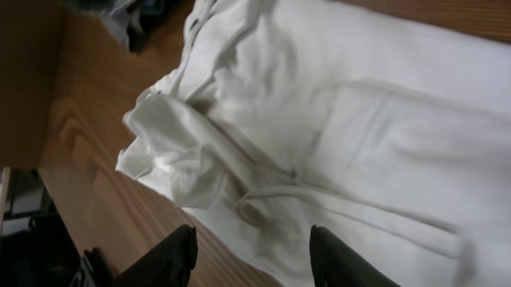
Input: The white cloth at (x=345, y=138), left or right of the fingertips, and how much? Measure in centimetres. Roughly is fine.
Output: right by 7
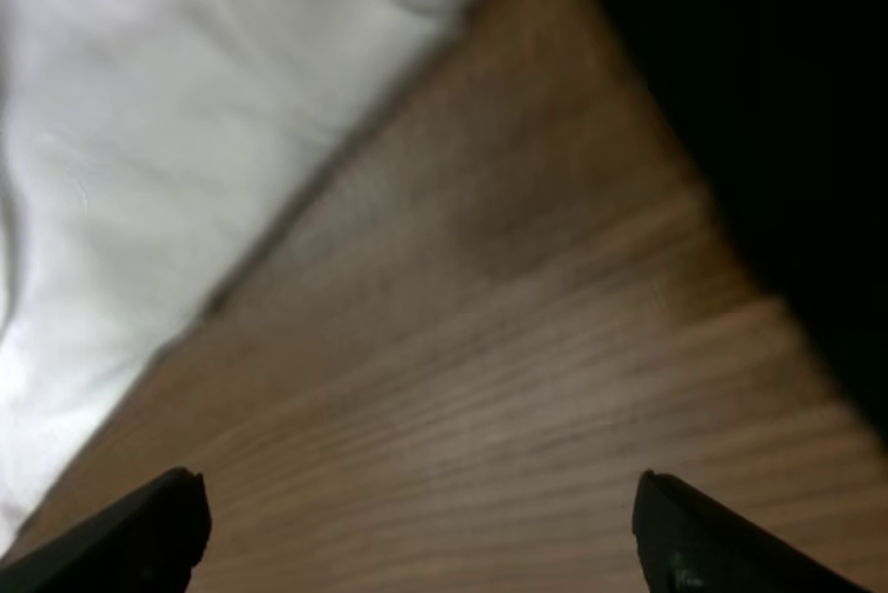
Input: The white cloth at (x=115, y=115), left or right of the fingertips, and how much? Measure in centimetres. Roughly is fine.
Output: left by 7
